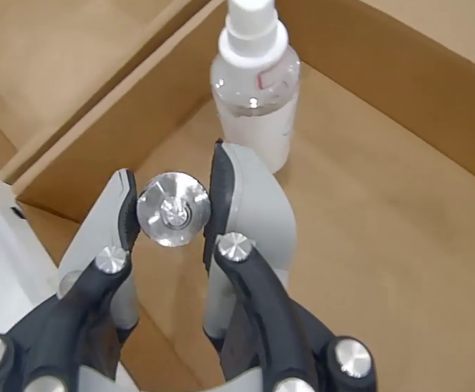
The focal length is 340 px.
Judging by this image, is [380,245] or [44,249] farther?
[380,245]

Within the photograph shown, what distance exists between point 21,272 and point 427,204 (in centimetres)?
28.2

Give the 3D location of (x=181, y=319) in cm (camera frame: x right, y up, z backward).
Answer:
(-3.6, -7.6, -21.0)

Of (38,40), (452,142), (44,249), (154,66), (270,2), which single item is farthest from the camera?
(38,40)

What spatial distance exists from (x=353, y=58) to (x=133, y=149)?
0.155m

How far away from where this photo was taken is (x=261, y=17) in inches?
4.17

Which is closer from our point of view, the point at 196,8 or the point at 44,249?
the point at 44,249

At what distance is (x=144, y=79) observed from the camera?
0.612 feet

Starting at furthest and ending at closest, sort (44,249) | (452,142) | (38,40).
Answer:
(38,40) > (452,142) > (44,249)

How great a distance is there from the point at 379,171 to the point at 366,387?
0.566 feet

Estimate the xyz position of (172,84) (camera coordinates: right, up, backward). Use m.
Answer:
(-0.043, 0.072, -0.208)

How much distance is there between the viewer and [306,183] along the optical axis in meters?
0.226

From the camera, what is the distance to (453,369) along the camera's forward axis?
19.1cm

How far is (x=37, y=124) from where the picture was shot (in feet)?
0.857

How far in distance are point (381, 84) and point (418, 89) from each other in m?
0.024

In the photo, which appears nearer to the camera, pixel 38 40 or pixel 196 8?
pixel 196 8

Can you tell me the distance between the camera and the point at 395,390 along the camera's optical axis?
0.191 m

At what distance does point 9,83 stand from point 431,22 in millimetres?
330

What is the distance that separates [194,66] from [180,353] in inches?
7.05

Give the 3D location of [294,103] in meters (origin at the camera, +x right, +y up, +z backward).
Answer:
(0.024, 0.042, -0.153)

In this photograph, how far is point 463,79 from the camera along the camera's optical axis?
0.577ft

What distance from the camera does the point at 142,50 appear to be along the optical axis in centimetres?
19.3

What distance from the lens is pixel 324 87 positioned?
0.244m
